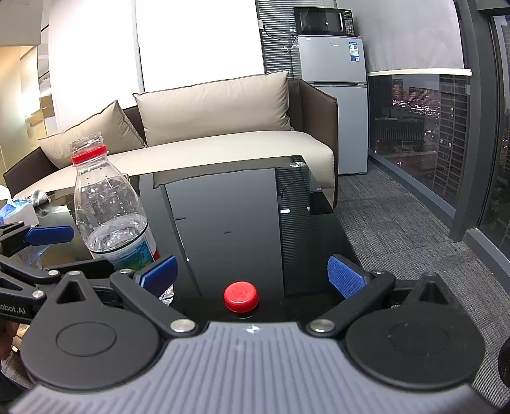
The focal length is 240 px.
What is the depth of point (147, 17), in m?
1.302
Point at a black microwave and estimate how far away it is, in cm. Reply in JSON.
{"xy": [312, 20], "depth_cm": 133.8}
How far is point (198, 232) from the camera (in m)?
0.359
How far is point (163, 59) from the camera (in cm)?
148.3
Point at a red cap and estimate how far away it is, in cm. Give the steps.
Location: (241, 296)
Opposite edges: (223, 297), (258, 297)
Span in the image = 258 - 223 = 35 px
Actual span ≈ 3.3 cm
Distance = focal length · actual span / span in the image = 240 · 3.3 / 35 = 22.6 cm
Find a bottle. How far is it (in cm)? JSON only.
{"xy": [112, 224], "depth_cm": 16.2}
